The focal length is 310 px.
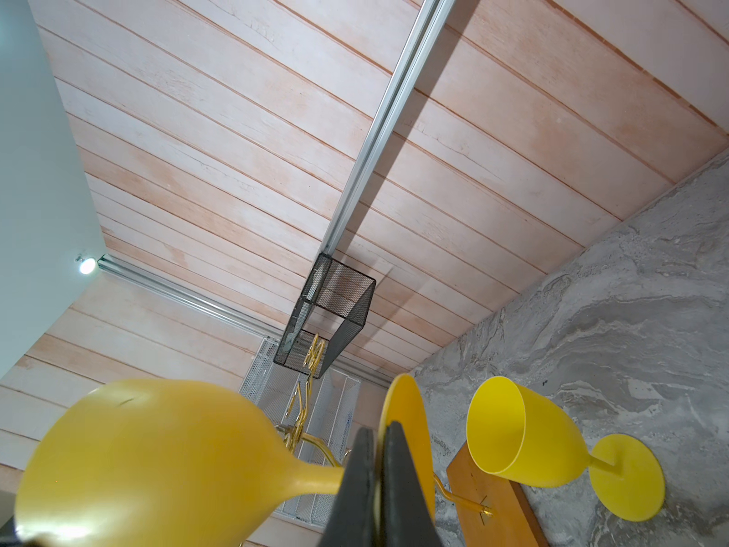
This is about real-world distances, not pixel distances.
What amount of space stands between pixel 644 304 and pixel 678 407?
11.5 centimetres

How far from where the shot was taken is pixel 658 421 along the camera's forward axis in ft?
1.02

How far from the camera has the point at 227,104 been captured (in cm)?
51.3

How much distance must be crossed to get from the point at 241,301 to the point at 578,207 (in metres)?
0.88

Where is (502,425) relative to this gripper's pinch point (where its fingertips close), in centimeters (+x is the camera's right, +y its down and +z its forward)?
(14.9, 10.6, 23.7)

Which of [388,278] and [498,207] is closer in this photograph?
[498,207]

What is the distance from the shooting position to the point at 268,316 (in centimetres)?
97.0

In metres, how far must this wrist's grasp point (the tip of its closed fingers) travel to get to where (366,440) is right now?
0.01

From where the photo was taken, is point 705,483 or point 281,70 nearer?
point 705,483

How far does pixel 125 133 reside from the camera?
1.990ft

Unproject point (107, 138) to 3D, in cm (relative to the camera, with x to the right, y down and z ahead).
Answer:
(-51.8, -25.5, 62.8)

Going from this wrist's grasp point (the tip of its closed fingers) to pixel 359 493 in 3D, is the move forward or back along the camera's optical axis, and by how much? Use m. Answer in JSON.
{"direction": "back", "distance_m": 0.027}

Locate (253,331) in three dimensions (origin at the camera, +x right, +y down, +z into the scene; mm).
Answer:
(-355, 172, 992)

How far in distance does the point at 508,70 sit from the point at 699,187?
0.871 ft

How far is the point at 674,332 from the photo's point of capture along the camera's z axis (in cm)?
32.6

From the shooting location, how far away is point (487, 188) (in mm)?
490

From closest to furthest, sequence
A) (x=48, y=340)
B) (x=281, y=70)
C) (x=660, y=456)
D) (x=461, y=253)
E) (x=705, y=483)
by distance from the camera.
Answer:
(x=705, y=483)
(x=660, y=456)
(x=281, y=70)
(x=461, y=253)
(x=48, y=340)

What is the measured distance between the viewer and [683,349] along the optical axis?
0.31 metres

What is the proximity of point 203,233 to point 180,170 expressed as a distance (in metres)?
0.16

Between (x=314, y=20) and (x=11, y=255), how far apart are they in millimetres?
742

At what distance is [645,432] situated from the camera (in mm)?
317

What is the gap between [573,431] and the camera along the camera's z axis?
282mm

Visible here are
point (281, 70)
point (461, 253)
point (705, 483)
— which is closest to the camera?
point (705, 483)

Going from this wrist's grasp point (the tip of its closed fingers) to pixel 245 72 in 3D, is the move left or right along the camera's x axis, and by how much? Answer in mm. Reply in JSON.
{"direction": "left", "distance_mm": 183}

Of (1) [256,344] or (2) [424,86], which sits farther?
(1) [256,344]

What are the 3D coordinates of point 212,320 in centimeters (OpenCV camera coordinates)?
(-47.5, 13.6, 97.0)

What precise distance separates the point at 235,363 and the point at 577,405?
863mm
